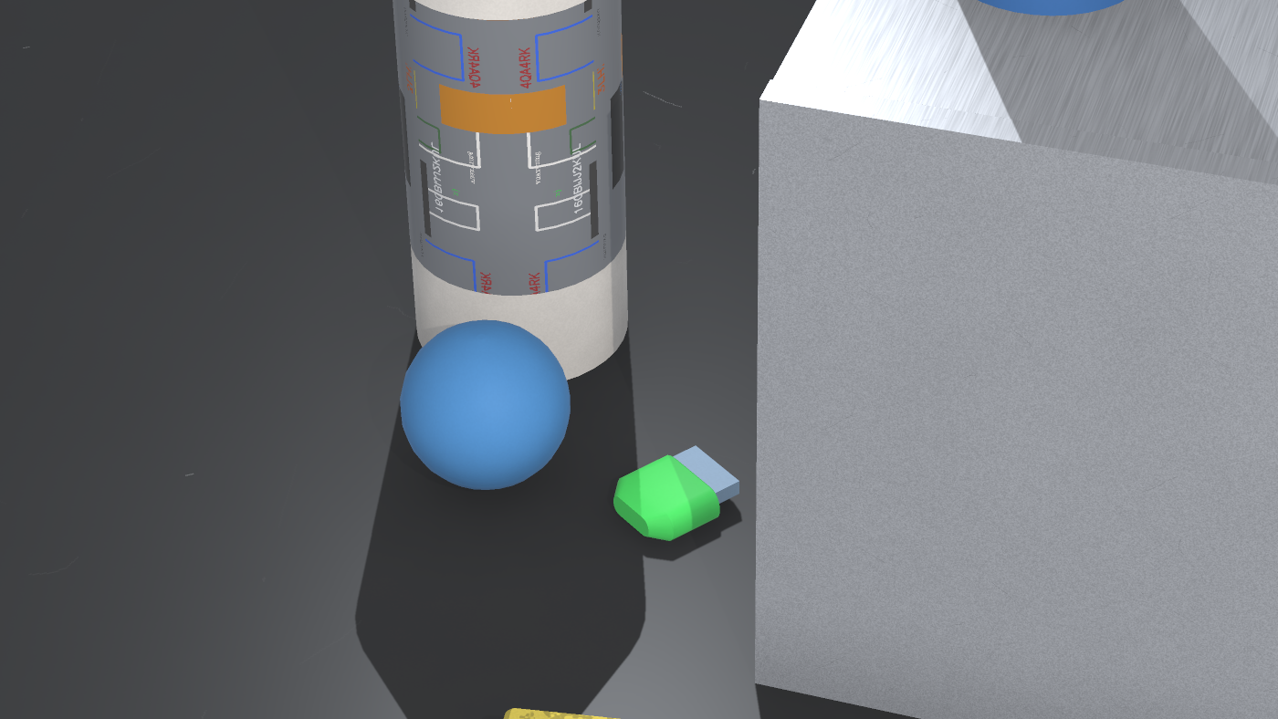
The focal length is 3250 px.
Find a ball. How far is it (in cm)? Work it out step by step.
Pixel: (485, 404)
Opposite edges: (401, 405), (570, 405)
Apparent span = 570 − 401 = 169 px
Physical span ≈ 5.6 cm
Depth = focal length × physical span / apparent span = 3250 × 5.6 / 169 = 107.7 cm
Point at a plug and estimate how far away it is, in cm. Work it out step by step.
Pixel: (674, 494)
Opposite edges: (624, 519), (725, 469)
Apparent span = √((725 − 624)² + (519 − 469)²) = 113 px
Physical span ≈ 3.9 cm
Depth = focal length × physical span / apparent span = 3250 × 3.9 / 113 = 112.2 cm
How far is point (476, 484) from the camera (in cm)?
107.3
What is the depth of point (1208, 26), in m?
0.910
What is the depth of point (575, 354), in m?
1.134
